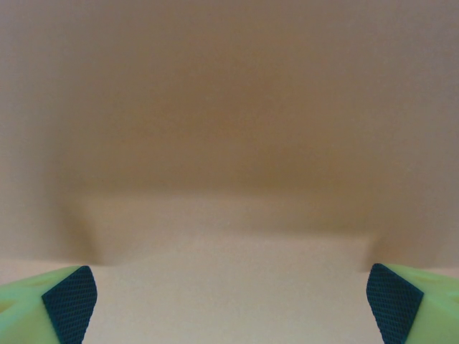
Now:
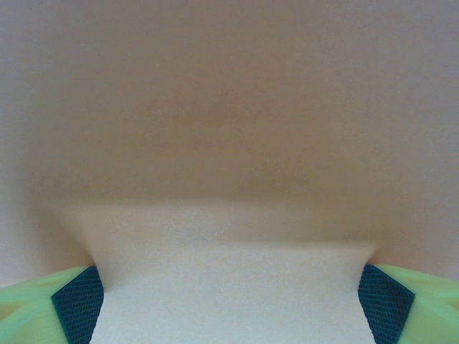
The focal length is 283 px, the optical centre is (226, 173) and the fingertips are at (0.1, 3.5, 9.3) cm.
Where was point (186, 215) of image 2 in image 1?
[195, 206]
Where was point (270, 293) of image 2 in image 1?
[273, 283]
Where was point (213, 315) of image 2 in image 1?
[220, 306]
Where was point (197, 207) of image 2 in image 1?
[204, 197]
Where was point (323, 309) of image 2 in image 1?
[324, 300]
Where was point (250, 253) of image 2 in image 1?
[254, 243]
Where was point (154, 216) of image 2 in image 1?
[165, 208]
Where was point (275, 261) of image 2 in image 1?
[276, 252]
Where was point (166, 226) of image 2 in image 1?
[176, 217]
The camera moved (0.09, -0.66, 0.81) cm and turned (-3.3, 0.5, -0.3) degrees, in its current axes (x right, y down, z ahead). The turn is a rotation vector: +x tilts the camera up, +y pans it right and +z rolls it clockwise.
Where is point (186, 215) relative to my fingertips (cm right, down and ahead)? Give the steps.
In image 1: (195, 206)
Lens distortion: small
With the camera's turn undone = (195, 206) rotated by (3.3, -0.5, 0.3) degrees = (193, 189)
Shift in y = 189 − 215 = -26 px
Pixels from centre = 189 − 173 = 16 px
Depth = (focal length × move down − pixels from centre × move ahead) ÷ shift = (283 × (-0.66) − 16 × 0.81) ÷ (-26) = (-186.78 − 12.96) ÷ (-26) = -199.74 ÷ (-26) = 7.7 cm
Right of the camera = (x − centre x) × depth ÷ focal length = (186 − 226) × 7.7 ÷ 283 = -1.1 cm
Down from the camera = (y − centre y) × depth ÷ focal length = (215 − 173) × 7.7 ÷ 283 = 1.1 cm
From the fingertips = (right, down, depth) − fingertips = (-1.1, 1.1, 7.7) − (0.1, 3.5, 9.3) = (-1.2, -2.4, -1.6) cm
Would closing now pinch that exact spot? no
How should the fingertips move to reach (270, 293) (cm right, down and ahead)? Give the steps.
In image 1: (273, 283)
Lens distortion: small
With the camera's turn undone = (273, 283) rotated by (3.3, -0.5, 0.3) degrees = (269, 265)
Shift in y = 265 − 293 = -28 px
Pixels from centre = 265 − 173 = 92 px
Depth = (focal length × move down − pixels from centre × move ahead) ÷ shift = (283 × (-0.66) − 92 × 0.81) ÷ (-28) = (-186.78 − 74.52) ÷ (-28) = -261.3 ÷ (-28) = 9.3 cm
Right of the camera = (x − centre x) × depth ÷ focal length = (270 − 226) × 9.3 ÷ 283 = 1.4 cm
Down from the camera = (y − centre y) × depth ÷ focal length = (293 − 173) × 9.3 ÷ 283 = 3.9 cm
From the fingertips = (right, down, depth) − fingertips = (1.4, 3.9, 9.3) − (0.1, 3.5, 9.3) = (1.3, 0.4, 0.0) cm
Would closing now pinch that exact spot? yes
